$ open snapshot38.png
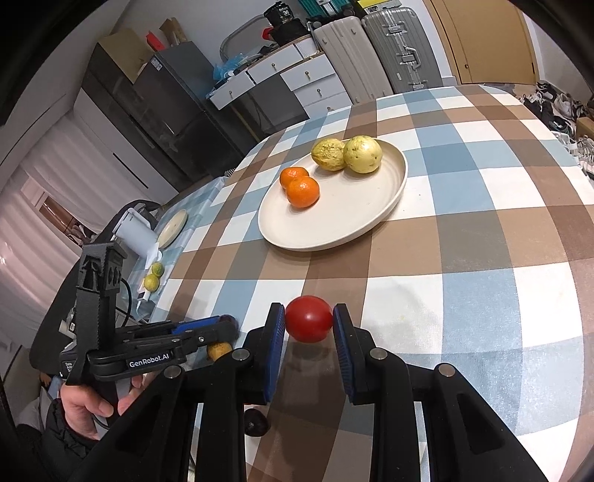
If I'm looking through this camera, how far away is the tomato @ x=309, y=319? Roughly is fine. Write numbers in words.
Twelve centimetres.

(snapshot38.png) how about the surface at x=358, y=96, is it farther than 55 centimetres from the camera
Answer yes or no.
Yes.

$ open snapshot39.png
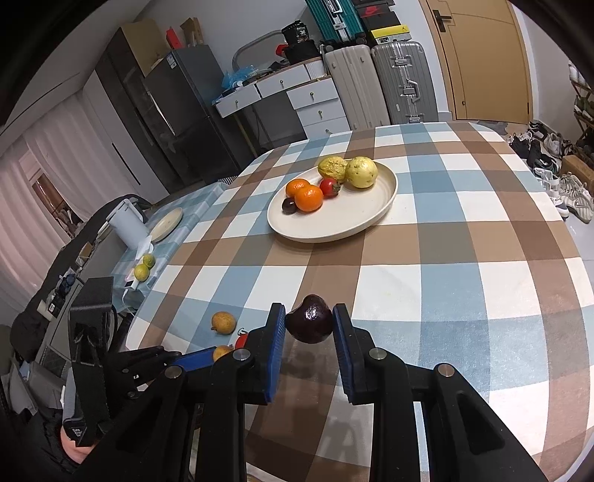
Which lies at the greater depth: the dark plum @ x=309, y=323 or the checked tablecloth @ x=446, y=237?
The checked tablecloth.

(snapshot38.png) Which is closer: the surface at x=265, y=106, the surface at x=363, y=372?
The surface at x=363, y=372.

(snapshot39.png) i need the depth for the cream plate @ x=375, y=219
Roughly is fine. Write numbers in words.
Twenty-five centimetres.

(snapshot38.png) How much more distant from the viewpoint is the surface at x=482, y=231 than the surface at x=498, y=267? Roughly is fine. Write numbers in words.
Two centimetres.

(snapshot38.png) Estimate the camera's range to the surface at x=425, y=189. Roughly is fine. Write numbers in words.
Twenty-two centimetres.

